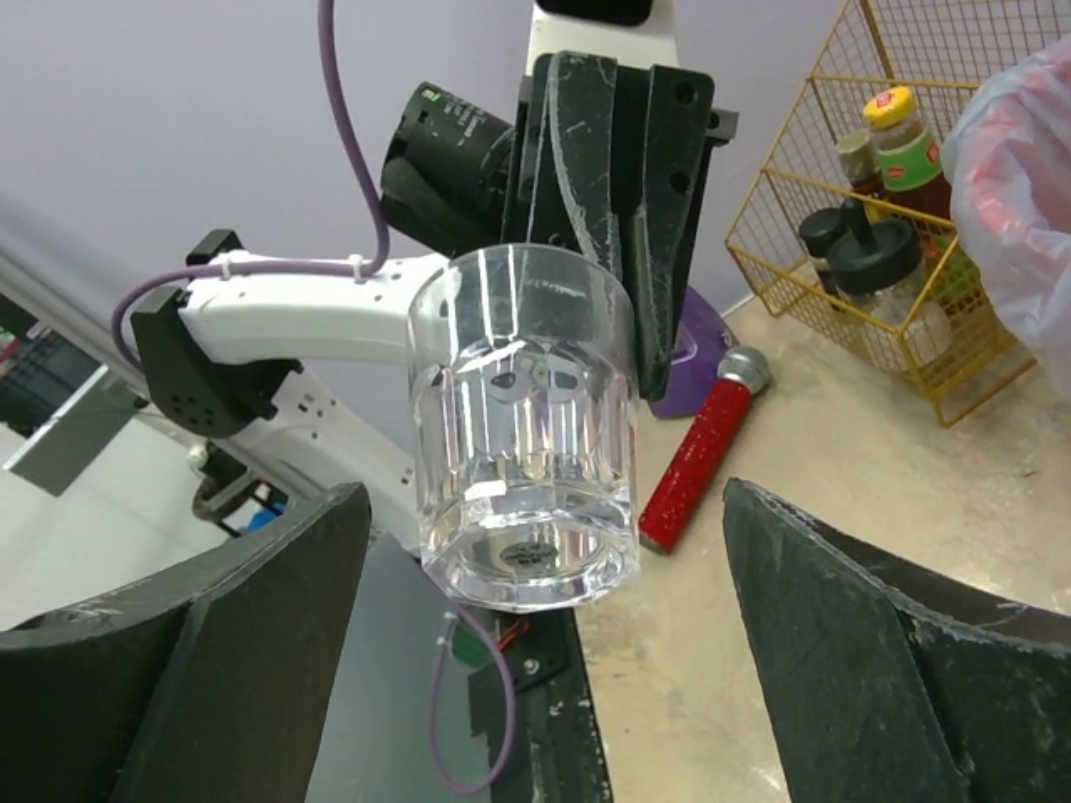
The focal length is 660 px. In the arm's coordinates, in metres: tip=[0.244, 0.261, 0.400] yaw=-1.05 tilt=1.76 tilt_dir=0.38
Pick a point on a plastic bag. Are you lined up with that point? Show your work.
Plastic bag: pixel (1006, 154)
Going straight down, the gripper lands at: (542, 490)
Error right in the image: about 0.208 m
Error up in the image: about 0.264 m
Image right, in the arm's axes = (cos(yaw), sin(yaw)) = (cos(-1.05), sin(-1.05)) = (0.498, -0.867)
Image up, in the arm's axes = (-sin(yaw), cos(yaw)) = (0.867, 0.498)
Move = error right * image right + error up * image up = 0.208 * (0.498, -0.867) + 0.264 * (0.867, 0.498) = (0.332, -0.049) m
New position = tip + move = (0.244, 0.261) + (0.332, -0.049) = (0.576, 0.212) m
Length of the move = sqrt(0.332^2 + (-0.049)^2) = 0.336 m
Lined up (within 0.02 m)? 0.336 >= 0.02, so no
